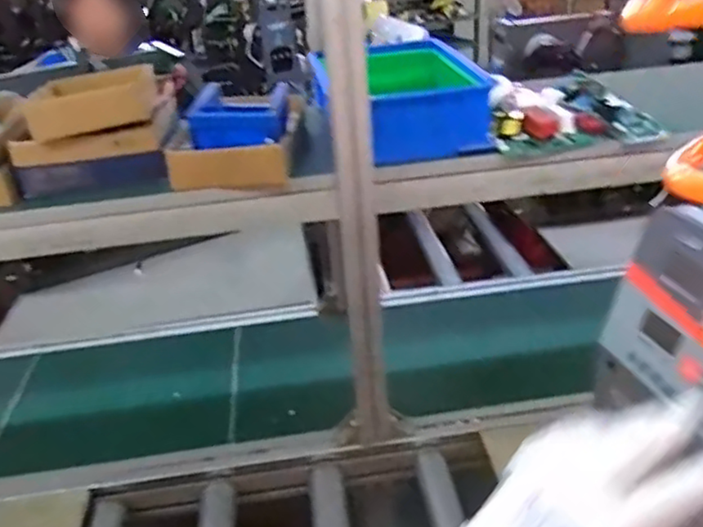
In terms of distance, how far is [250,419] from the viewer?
102.3 cm

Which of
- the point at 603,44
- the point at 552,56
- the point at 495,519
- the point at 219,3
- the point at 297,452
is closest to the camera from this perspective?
the point at 495,519

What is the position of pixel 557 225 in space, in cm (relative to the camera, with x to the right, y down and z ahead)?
(49.9, -9.4, 157.9)

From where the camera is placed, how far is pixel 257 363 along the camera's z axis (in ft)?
3.76

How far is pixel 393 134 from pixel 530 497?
485mm

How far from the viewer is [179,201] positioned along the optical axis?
770 millimetres

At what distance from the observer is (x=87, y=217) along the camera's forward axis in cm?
78.0

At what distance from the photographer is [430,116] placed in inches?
29.61

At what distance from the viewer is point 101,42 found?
1927 millimetres

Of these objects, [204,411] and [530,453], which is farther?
[204,411]

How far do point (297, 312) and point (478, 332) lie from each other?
344 millimetres

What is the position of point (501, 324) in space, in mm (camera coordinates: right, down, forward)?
(282, 114, 1233)

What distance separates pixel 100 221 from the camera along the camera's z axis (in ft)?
2.56

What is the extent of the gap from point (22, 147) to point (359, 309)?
0.45 m

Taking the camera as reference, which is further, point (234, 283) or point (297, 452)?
point (234, 283)

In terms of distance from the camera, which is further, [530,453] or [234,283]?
[234,283]

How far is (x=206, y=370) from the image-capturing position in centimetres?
111.8

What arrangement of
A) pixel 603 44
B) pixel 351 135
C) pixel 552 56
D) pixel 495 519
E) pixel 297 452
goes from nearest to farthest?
pixel 495 519, pixel 351 135, pixel 297 452, pixel 552 56, pixel 603 44

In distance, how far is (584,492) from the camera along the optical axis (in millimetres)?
331

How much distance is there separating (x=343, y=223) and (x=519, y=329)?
0.56m

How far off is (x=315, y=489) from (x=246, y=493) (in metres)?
0.10

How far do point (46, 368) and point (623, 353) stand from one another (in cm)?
100.5

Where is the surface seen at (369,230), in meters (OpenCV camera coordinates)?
(0.023, -0.042, 0.806)
